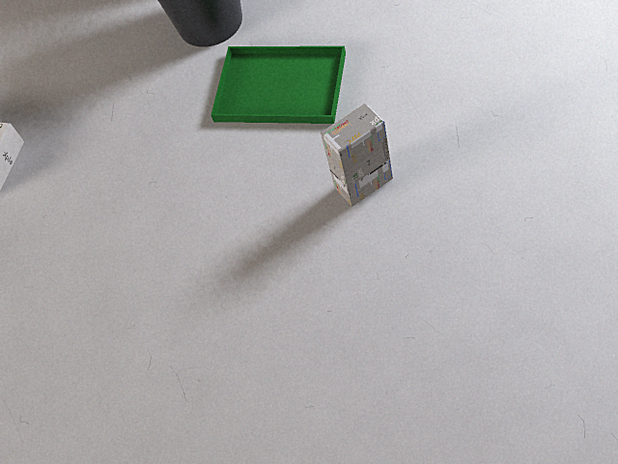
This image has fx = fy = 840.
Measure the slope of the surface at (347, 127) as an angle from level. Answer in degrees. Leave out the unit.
0

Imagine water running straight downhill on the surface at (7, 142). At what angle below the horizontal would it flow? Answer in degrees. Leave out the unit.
89

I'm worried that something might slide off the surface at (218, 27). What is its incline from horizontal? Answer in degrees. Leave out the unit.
83

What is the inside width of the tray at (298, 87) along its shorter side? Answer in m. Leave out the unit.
0.076

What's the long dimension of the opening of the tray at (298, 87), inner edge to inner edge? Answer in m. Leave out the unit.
0.105

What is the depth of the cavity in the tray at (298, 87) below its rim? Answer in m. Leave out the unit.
0.008

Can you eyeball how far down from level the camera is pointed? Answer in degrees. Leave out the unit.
58

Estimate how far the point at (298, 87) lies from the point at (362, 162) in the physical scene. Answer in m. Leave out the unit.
0.140

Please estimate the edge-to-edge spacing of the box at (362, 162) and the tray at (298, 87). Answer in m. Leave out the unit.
0.054

